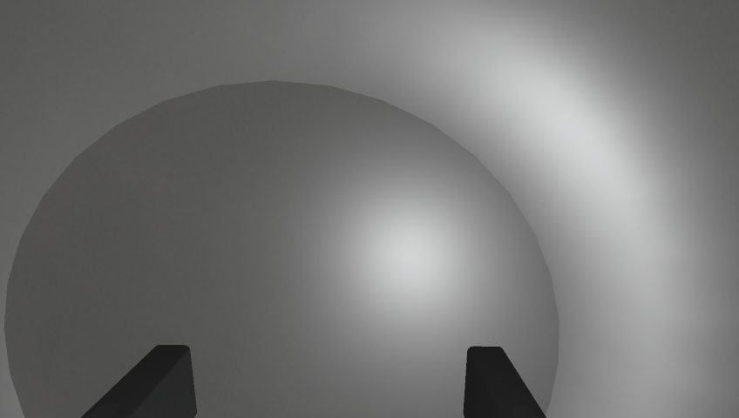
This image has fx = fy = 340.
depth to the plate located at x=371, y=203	8 centimeters.
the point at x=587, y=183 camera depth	7 centimeters.
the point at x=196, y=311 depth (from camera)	8 centimeters.
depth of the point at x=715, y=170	7 centimeters.
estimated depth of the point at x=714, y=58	6 centimeters.
